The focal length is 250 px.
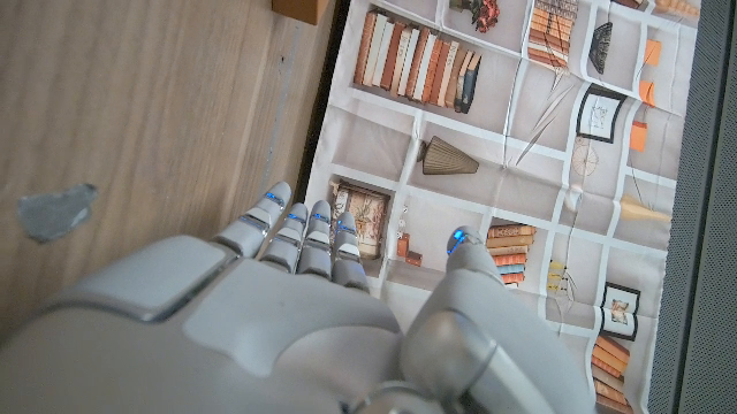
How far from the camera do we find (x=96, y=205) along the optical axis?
9.5cm

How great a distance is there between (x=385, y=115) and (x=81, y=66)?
0.478 metres

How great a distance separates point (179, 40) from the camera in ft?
0.388

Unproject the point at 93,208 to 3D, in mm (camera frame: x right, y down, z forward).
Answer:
(-99, -2, 94)

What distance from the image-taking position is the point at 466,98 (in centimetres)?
54.5

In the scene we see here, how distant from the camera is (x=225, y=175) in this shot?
194mm

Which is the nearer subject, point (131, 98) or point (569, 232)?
point (131, 98)

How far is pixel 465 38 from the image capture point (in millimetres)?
536

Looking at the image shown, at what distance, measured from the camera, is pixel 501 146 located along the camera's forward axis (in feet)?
1.814

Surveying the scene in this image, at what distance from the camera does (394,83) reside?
0.525m

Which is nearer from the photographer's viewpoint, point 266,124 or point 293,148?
point 266,124

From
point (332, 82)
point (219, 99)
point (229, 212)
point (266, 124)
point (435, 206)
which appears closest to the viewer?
point (219, 99)

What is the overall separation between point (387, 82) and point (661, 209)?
698 mm

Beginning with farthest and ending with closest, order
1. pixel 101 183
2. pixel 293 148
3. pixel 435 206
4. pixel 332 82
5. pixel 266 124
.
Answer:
pixel 435 206 > pixel 332 82 > pixel 293 148 > pixel 266 124 > pixel 101 183

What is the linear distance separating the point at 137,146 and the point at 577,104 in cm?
77.1

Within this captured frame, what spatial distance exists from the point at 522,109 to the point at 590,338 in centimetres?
49.3

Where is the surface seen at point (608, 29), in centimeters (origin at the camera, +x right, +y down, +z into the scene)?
(56.9, -39.5, 59.3)

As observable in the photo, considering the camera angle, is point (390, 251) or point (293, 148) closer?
point (293, 148)

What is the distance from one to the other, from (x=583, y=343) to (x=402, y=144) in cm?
56.8

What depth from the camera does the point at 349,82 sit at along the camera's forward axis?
0.510 m

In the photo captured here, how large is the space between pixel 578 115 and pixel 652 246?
335 millimetres

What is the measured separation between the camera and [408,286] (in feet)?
1.731

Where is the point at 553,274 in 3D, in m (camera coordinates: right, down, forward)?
(0.424, 0.126, 0.570)
